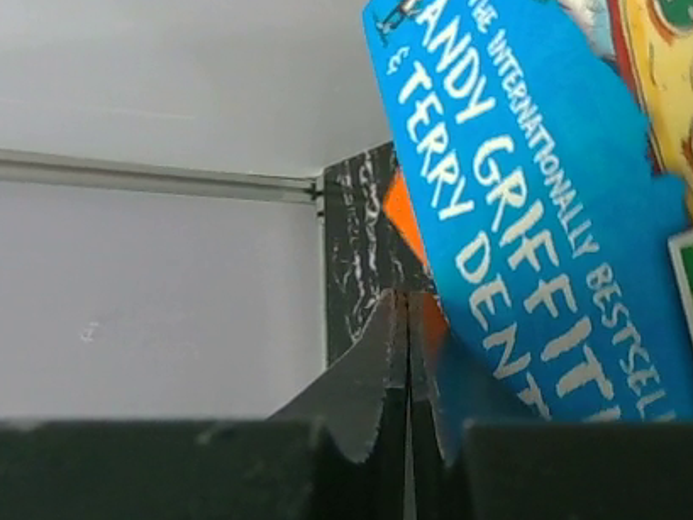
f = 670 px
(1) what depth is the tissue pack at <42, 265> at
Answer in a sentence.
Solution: The camera can't see the tissue pack from here.
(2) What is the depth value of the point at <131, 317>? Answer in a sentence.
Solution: It's roughly 855 mm from the lens.
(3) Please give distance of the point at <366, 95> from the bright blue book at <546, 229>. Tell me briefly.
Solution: ~518 mm
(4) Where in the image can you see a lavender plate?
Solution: There isn't a lavender plate in this view.
